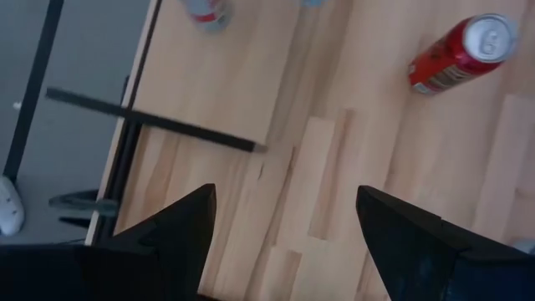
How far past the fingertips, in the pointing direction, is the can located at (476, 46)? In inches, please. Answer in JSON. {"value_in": 8.3}
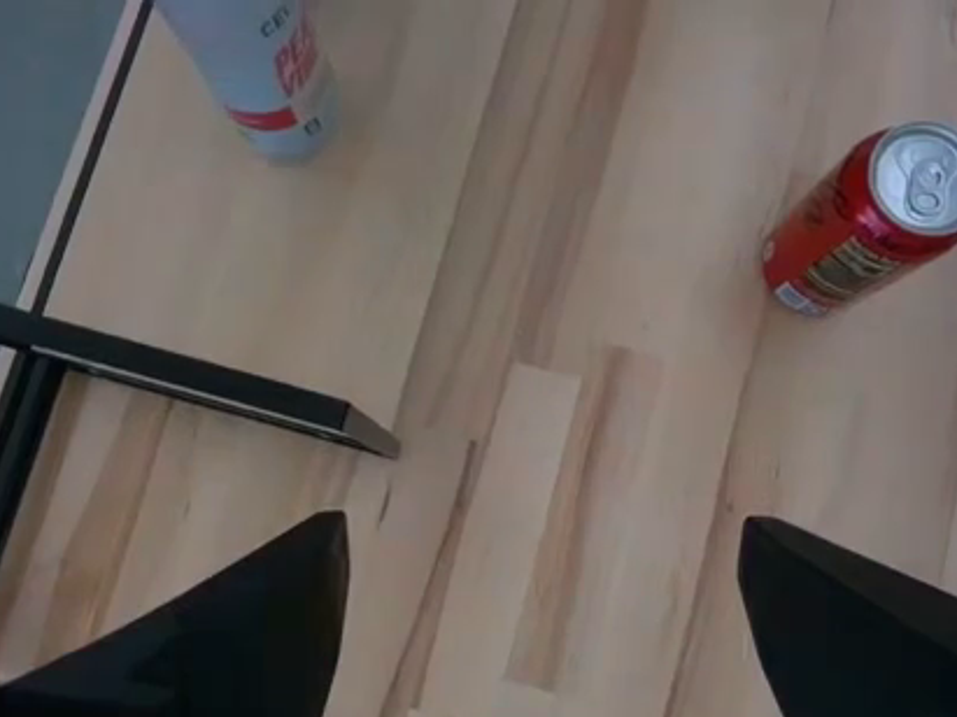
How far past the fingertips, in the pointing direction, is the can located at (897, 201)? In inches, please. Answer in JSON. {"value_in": 9.9}
